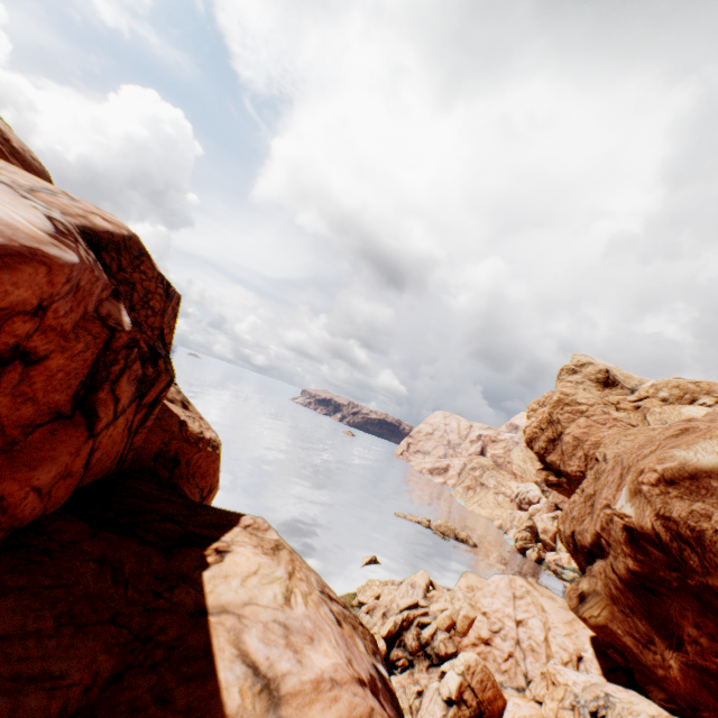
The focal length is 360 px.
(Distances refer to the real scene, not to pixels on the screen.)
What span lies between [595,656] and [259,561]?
27.8 m

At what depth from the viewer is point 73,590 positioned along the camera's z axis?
6.69 metres

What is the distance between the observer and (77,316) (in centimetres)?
821

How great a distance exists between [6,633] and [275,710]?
4449 mm

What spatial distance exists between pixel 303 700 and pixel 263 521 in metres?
5.52

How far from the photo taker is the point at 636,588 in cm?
1861

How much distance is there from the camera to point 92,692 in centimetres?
540

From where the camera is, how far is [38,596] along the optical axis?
6.19m

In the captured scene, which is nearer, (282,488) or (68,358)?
(68,358)

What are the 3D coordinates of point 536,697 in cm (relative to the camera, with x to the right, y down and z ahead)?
(1194, 2272, 2411)

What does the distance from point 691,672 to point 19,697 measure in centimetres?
2624

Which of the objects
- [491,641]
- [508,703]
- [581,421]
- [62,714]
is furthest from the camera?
[581,421]

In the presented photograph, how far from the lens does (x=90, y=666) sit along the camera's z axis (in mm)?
5629

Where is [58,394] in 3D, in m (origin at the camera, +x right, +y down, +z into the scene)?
(-6.86, 0.81, 8.21)

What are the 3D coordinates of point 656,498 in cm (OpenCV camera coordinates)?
(1458, 684, 1758)

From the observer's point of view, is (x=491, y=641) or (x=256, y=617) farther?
(x=491, y=641)

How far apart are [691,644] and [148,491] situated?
25.2 m

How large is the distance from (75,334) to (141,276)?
4.84 metres

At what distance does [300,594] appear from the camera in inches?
352

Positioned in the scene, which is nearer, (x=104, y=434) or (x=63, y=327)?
(x=63, y=327)

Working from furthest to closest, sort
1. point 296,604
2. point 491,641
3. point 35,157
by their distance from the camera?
point 491,641 → point 35,157 → point 296,604

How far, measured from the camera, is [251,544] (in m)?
10.2

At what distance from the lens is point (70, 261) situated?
6719 mm
